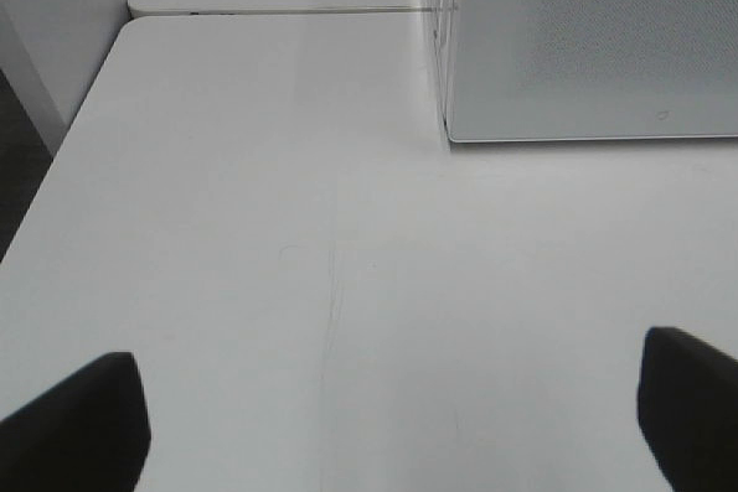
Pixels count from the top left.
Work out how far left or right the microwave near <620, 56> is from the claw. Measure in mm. 176 mm right
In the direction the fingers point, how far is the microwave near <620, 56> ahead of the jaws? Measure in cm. 37.9 cm
